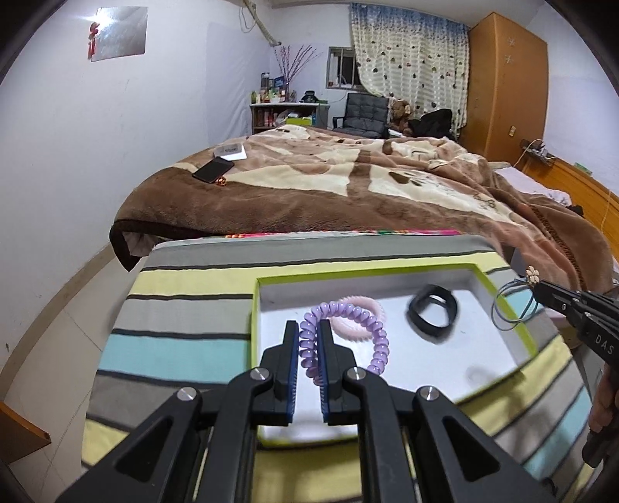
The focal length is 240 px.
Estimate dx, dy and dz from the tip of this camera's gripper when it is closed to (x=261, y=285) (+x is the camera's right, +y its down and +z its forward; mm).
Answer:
(-44, -16, 100)

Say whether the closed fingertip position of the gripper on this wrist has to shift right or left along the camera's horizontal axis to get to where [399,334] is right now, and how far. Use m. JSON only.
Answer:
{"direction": "right", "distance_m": 0.091}

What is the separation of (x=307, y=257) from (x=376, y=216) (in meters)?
0.313

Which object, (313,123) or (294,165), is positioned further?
(313,123)

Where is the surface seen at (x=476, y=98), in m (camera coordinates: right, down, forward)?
(1.564, -1.547, 1.347)

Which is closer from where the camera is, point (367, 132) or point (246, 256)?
point (246, 256)

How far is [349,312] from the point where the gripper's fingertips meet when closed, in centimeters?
2.8

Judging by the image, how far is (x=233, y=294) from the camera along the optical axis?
252mm

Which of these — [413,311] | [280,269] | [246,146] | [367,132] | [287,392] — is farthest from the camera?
[367,132]

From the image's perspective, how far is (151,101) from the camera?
975mm

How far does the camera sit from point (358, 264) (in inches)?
11.62

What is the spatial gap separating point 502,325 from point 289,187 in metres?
0.611

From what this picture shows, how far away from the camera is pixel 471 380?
0.169m

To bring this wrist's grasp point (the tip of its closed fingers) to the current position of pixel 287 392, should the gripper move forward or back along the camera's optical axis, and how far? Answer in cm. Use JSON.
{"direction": "back", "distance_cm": 6.2}

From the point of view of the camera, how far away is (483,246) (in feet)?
1.161

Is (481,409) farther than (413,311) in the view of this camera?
No

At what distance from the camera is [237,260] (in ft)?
0.968

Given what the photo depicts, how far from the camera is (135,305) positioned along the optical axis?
0.730ft

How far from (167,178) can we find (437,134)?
2.237 m

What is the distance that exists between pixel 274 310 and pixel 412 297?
0.157m

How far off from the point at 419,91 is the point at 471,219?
216.7 cm

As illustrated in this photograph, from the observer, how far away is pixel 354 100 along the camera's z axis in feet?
6.564

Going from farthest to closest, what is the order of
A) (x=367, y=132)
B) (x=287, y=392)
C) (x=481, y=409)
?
(x=367, y=132) > (x=481, y=409) > (x=287, y=392)

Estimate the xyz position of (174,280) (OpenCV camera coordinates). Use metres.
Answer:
(-0.161, 0.018, 0.259)

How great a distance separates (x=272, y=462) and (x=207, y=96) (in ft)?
6.957

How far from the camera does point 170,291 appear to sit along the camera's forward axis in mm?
245

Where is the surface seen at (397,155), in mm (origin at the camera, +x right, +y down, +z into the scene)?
(459, -561, 1052)
